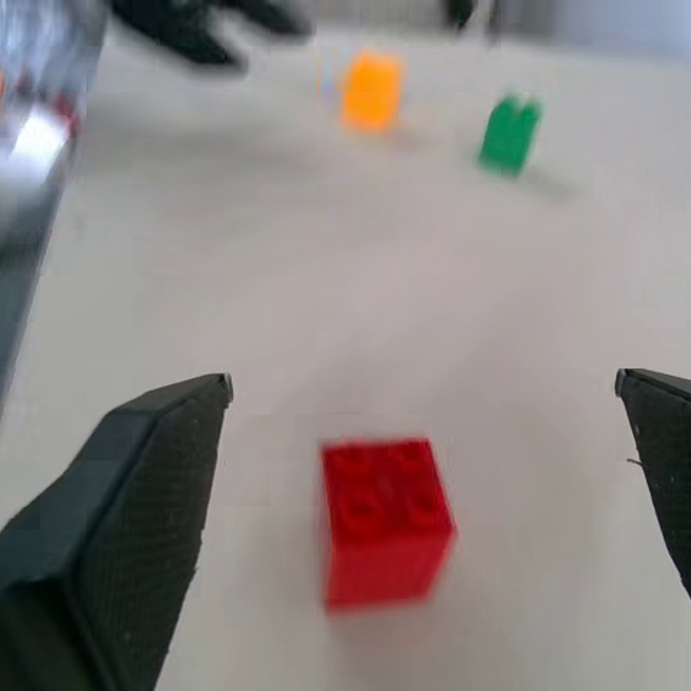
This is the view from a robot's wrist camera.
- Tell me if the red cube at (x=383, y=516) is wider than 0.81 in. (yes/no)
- Yes
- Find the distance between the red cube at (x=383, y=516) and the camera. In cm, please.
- Roughly 14.0 cm
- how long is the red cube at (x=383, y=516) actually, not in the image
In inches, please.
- Roughly 1.7 in
